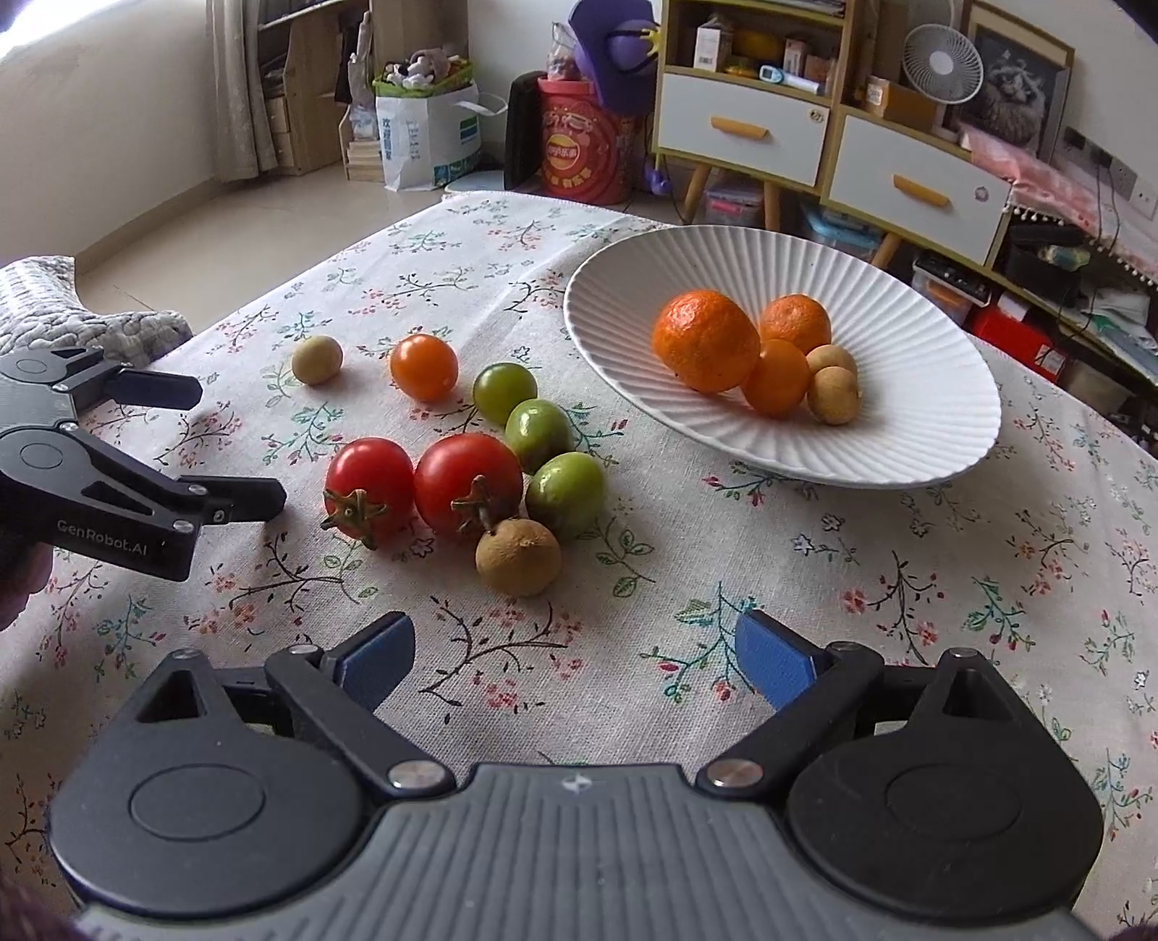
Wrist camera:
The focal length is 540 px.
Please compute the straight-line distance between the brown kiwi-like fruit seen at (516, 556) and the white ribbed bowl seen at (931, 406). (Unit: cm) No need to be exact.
It comes to 20 cm.

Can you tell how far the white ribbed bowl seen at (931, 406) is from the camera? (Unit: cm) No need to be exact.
21 cm or so.

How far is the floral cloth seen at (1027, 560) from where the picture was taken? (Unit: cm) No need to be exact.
Maybe 18 cm.

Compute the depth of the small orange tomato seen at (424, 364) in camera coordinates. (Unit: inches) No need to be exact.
Estimated at 9 in.

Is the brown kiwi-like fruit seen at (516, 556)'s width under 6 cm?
Yep

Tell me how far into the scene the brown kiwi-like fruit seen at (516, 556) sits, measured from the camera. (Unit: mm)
The brown kiwi-like fruit seen at (516, 556) sits about 163 mm away.

